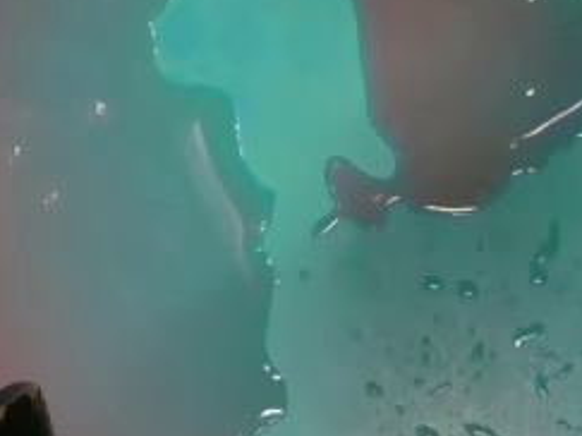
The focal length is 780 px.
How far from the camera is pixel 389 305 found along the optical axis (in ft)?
0.620

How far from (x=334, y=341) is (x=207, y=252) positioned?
0.041 m

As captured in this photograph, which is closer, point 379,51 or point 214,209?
point 379,51

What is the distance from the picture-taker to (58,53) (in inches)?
8.64

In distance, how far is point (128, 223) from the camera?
0.218 metres

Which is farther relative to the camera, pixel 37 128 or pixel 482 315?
pixel 37 128

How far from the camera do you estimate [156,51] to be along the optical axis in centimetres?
20.6

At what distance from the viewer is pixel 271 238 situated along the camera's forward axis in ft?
0.656

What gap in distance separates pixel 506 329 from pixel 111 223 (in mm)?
109

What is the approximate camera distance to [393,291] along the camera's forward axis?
0.188 m

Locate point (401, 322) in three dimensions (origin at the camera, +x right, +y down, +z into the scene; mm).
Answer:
(27, 25, 188)

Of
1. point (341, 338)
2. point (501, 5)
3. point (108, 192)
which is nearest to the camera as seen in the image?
point (501, 5)

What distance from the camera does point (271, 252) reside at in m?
0.201

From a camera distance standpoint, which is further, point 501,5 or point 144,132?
point 144,132

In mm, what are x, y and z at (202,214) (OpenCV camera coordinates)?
(-22, -1, 208)

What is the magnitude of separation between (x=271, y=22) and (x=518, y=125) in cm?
6.6

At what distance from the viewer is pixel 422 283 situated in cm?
18.5

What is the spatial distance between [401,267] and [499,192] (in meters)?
0.030

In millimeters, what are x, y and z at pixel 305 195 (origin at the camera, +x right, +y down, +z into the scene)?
(4, -6, 194)

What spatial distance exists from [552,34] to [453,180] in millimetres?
40

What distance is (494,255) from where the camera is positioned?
6.93 inches

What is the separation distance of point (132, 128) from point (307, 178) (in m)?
0.052

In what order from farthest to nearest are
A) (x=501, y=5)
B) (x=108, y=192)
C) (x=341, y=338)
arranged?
(x=108, y=192) > (x=341, y=338) > (x=501, y=5)
